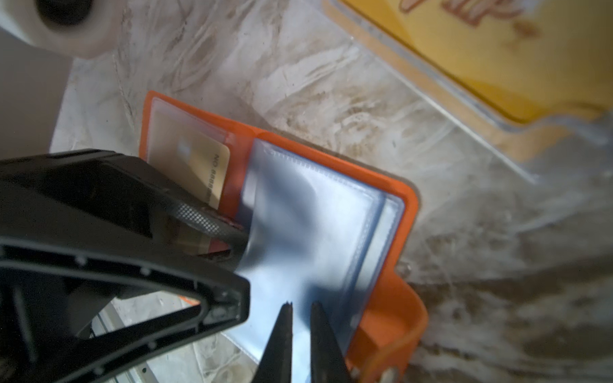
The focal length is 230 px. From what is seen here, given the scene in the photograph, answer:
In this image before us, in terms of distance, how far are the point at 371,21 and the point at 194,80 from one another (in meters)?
0.115

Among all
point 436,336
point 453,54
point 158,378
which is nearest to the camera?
point 453,54

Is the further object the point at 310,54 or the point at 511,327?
the point at 310,54

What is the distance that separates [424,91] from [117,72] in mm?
248

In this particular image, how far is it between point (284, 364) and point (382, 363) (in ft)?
0.114

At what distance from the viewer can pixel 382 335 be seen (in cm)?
8.7

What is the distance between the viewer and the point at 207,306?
75 mm

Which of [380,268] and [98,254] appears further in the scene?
[380,268]

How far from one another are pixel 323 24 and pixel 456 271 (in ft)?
0.337

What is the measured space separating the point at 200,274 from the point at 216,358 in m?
0.106

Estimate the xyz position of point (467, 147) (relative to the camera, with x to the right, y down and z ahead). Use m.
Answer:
(0.051, -0.013, 0.073)

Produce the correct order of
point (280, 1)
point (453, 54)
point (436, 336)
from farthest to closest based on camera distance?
point (280, 1), point (436, 336), point (453, 54)

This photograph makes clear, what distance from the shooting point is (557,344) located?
2.59 inches

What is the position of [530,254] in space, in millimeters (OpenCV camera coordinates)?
(65, 17, 67)

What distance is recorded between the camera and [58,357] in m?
0.073

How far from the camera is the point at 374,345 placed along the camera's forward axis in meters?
0.088

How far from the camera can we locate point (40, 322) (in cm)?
6.7

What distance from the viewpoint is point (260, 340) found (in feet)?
0.384

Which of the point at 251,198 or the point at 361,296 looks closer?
the point at 361,296

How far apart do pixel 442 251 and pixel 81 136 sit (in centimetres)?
35.3

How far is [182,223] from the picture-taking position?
0.112 metres

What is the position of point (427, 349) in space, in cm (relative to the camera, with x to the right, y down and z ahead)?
(4.3, 5.2, 8.3)

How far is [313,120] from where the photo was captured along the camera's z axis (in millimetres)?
101
